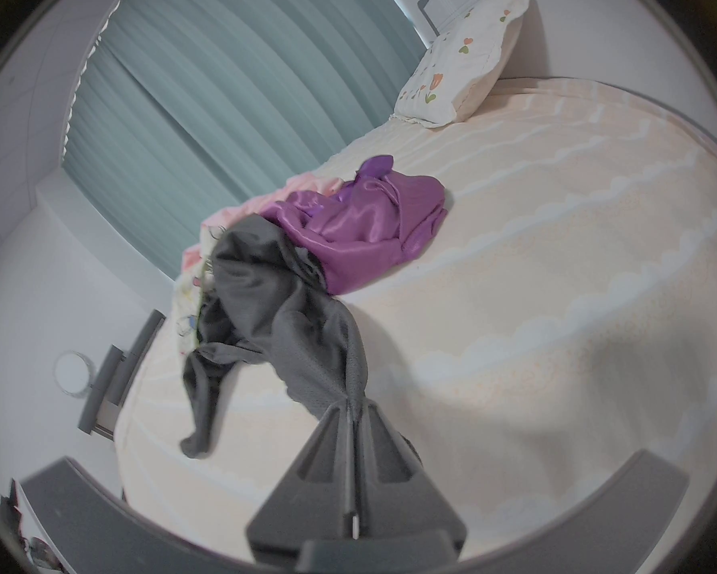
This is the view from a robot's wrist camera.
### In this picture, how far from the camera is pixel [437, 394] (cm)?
About 9.5 cm from the camera.

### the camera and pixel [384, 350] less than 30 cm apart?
Yep

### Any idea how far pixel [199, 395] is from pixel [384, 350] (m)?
The distance is about 0.204 m.

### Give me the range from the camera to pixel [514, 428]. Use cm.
Depth: 6.6 cm.

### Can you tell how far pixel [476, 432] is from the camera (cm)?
The depth is 7.4 cm.

